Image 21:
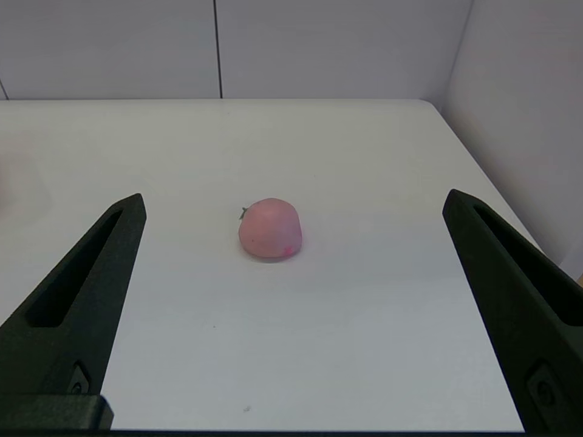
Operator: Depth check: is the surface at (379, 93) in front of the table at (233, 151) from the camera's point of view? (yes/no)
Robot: no
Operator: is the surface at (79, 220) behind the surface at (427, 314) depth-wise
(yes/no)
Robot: yes
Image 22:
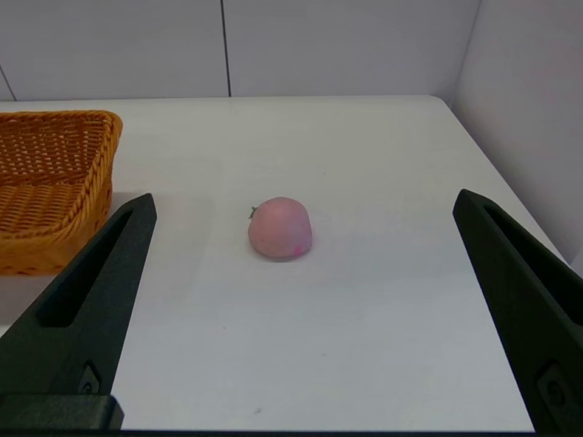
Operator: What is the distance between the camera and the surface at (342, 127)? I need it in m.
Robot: 0.581 m
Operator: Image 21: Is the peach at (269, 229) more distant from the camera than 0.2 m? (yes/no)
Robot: yes
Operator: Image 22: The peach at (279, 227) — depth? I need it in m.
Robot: 0.339 m
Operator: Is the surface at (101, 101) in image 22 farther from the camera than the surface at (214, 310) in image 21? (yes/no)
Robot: yes
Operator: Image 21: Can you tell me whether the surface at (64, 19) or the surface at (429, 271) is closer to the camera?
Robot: the surface at (429, 271)
